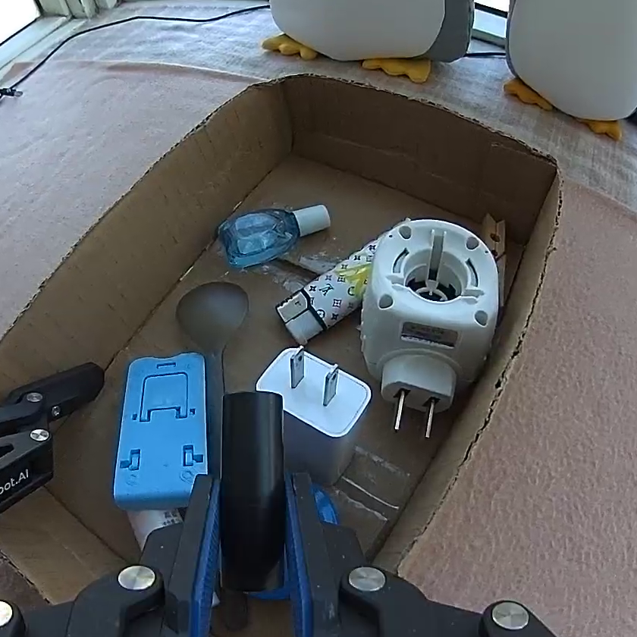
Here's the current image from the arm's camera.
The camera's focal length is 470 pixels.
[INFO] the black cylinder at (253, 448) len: 54 mm
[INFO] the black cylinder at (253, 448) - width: 16 mm
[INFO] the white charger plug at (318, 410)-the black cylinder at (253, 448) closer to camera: The black cylinder
